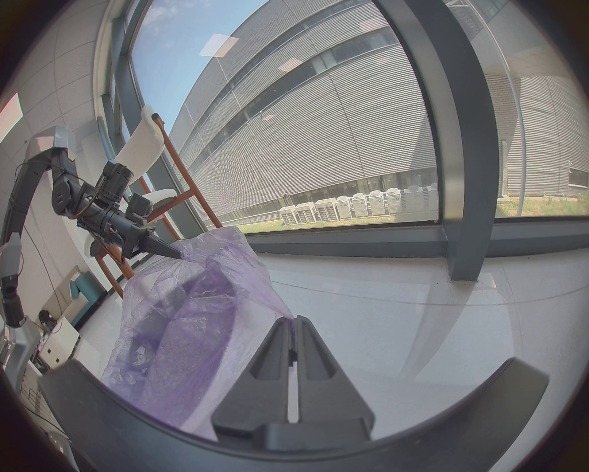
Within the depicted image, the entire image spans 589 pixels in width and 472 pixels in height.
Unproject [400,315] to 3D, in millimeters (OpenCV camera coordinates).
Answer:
(213, 155, 256)

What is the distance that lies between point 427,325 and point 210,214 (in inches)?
29.55

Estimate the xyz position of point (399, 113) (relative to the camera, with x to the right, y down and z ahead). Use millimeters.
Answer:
(237, -272, 254)

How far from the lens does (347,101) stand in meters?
0.297

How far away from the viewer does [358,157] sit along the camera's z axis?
36.9 centimetres

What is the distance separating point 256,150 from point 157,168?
942 millimetres

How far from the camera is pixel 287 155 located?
1.559 feet

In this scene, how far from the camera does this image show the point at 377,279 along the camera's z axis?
352mm

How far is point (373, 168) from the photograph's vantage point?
1.194ft

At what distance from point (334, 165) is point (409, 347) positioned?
1.488 feet

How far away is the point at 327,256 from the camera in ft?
1.670

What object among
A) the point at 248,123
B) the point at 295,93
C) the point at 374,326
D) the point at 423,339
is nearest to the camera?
the point at 423,339

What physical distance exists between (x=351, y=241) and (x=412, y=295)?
0.219 metres

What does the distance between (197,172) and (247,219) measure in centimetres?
43.4

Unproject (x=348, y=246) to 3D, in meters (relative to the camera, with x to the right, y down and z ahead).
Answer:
(0.162, 0.028, 0.446)

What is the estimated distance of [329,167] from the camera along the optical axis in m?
0.429

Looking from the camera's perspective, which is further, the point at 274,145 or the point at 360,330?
the point at 274,145

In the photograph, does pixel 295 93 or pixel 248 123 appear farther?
pixel 248 123

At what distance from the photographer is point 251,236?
2.682 feet

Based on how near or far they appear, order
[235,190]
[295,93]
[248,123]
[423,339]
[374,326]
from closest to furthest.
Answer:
1. [423,339]
2. [374,326]
3. [295,93]
4. [248,123]
5. [235,190]

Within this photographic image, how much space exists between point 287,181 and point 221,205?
19.95 inches

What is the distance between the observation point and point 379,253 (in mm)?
397

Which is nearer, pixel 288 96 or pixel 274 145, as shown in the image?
pixel 288 96
